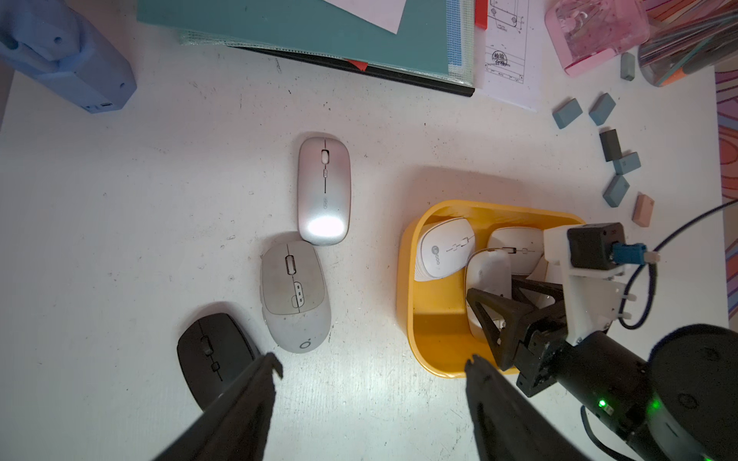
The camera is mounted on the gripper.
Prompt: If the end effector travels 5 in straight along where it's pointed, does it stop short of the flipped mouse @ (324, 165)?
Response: yes

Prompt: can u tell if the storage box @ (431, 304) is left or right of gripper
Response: right

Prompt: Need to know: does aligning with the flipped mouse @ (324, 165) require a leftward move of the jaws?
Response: yes

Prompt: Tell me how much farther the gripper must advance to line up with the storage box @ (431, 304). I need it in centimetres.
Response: 18.1

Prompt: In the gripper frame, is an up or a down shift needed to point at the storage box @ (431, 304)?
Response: down

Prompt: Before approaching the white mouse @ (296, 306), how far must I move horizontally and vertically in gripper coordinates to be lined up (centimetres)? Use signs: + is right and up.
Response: [-7.0, -8.5]

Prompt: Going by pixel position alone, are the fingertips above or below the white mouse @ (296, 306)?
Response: below

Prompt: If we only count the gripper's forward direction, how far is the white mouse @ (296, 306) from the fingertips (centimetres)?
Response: 12.3

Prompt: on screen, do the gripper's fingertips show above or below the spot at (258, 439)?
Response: above

